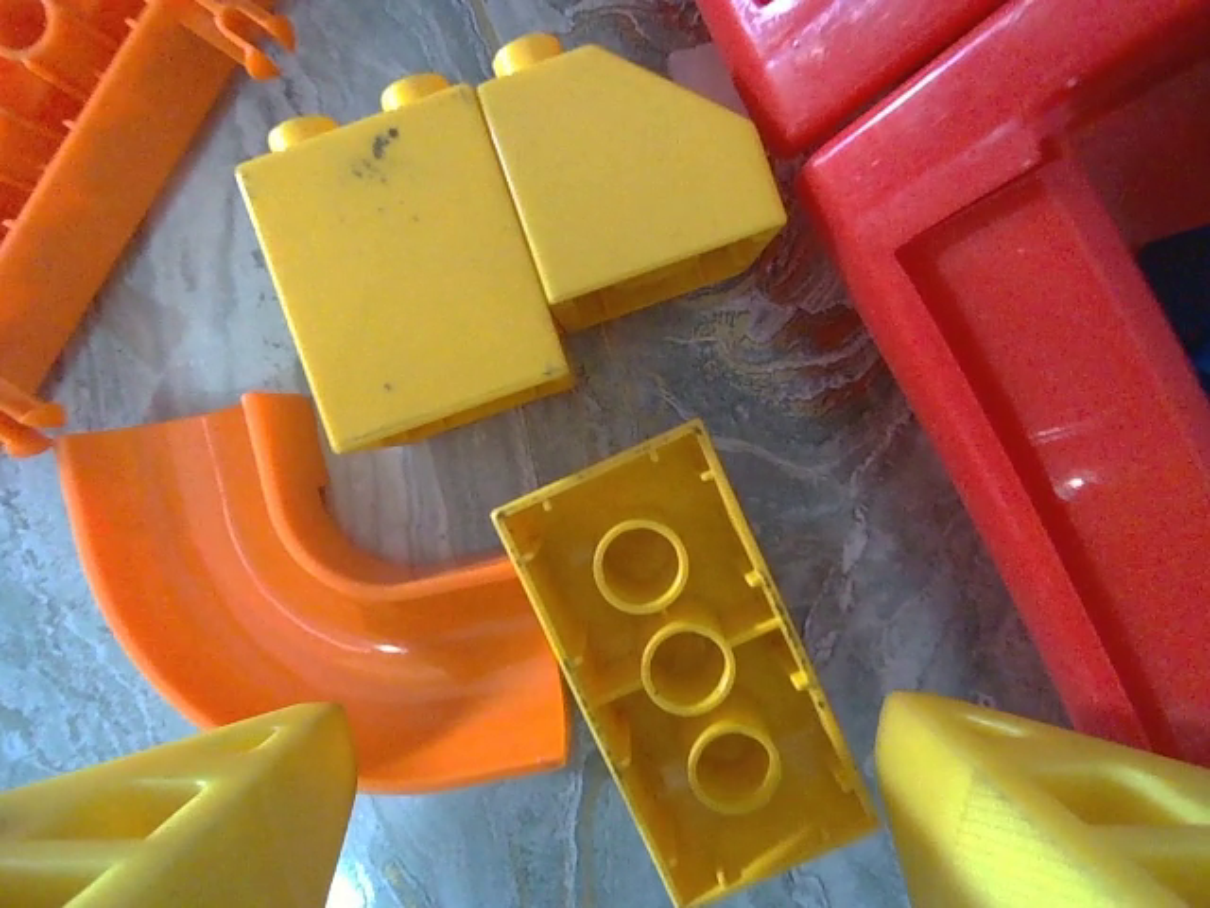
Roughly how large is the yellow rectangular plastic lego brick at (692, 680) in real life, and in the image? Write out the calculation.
True size ≈ 6.3 cm
Opposite edges: (594, 465), (779, 871)
Size in pixels = √((779 − 594)² + (871 − 465)²) = 446 px
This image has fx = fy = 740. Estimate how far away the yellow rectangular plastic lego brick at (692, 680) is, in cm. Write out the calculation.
Depth = focal length × true size ÷ size in pixels = 740 × 6.3 ÷ 446 = 10.5 cm
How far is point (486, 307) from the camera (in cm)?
9.2
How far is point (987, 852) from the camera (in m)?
0.068
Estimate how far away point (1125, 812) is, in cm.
7.0
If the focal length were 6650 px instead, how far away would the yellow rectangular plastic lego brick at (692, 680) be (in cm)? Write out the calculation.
Depth = focal length × true size ÷ size in pixels = 6650 × 6.3 ÷ 446 = 93.9 cm
